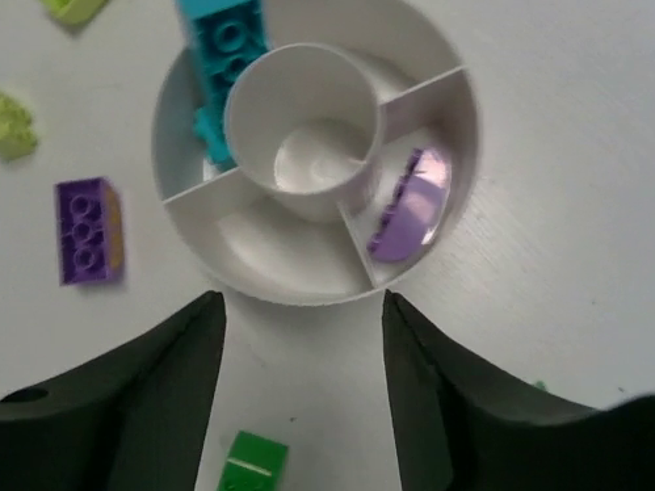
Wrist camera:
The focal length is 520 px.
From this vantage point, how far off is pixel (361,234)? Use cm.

approx. 27.6 cm

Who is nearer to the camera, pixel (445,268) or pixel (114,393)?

pixel (114,393)

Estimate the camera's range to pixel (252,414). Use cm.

approx. 31.2 cm

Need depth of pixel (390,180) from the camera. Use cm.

approx. 29.2 cm

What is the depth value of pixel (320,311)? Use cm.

approx. 31.2 cm

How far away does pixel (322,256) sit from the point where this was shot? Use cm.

approx. 29.5 cm

